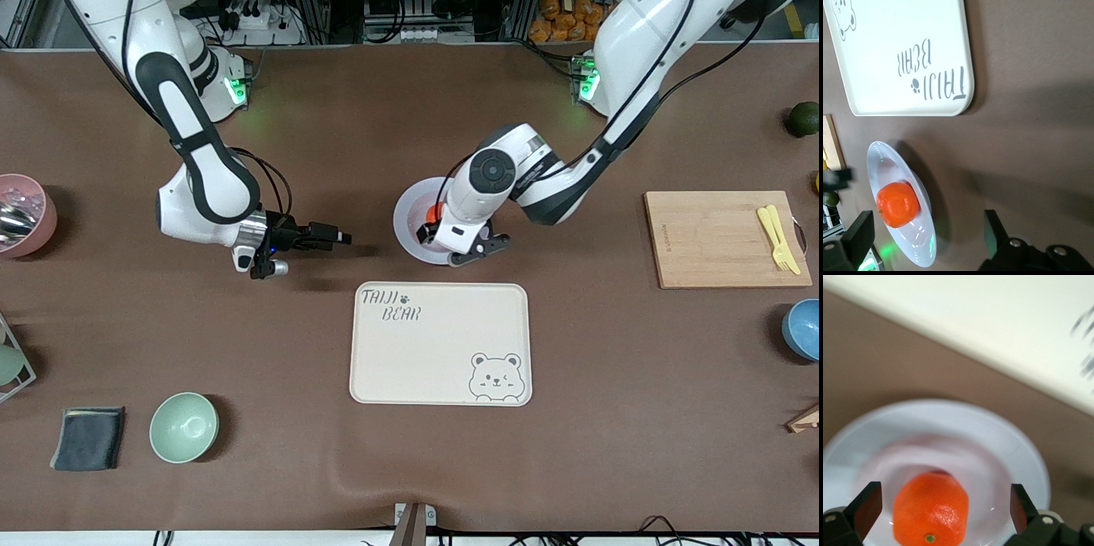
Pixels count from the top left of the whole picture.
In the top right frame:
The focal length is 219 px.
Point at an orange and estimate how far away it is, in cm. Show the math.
Position in the image: (897, 204)
Edges: (888, 185), (907, 223)
Span in pixels = sqrt((907 - 888)**2 + (223 - 185)**2) = 42 px
Actual span ~ 6.9 cm
Depth = focal length * actual span / span in pixels = 219 * 6.9 / 42 = 36.0 cm
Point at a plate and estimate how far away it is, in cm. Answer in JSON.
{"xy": [888, 164], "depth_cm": 39.0}
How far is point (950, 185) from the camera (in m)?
0.288
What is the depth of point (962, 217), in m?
0.286
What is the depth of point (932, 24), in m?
0.227
